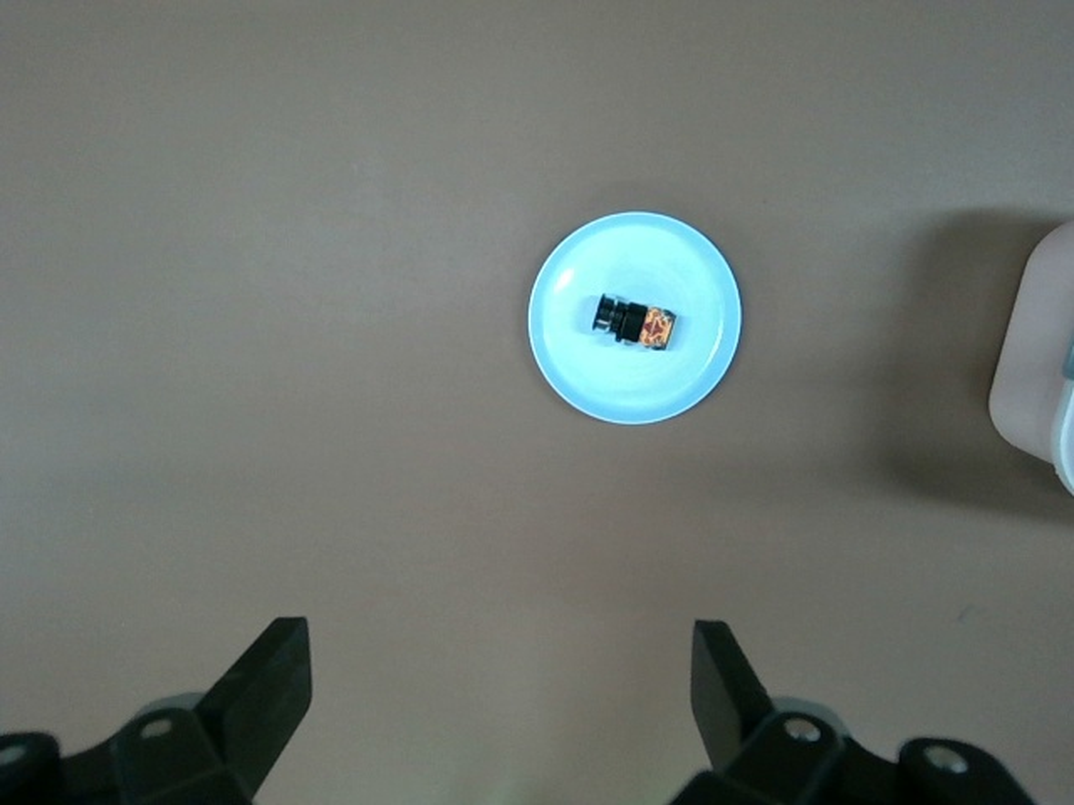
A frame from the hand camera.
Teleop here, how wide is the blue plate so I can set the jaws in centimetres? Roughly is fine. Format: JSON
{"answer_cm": 19}
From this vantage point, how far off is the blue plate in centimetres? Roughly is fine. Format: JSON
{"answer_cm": 58}
